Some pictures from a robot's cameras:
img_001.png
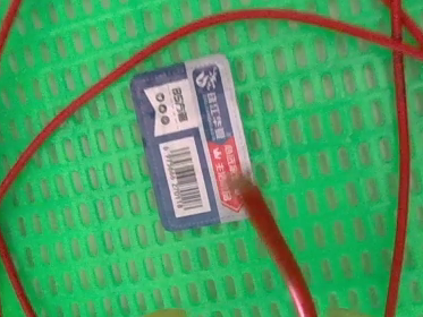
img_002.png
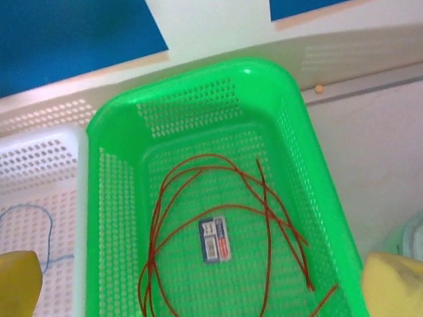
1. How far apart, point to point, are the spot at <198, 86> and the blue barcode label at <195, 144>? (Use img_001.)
1.9 cm
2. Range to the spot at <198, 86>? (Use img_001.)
14.8 cm
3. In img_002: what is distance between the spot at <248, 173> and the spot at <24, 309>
35.7 cm
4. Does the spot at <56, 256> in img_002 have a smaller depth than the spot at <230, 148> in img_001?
no
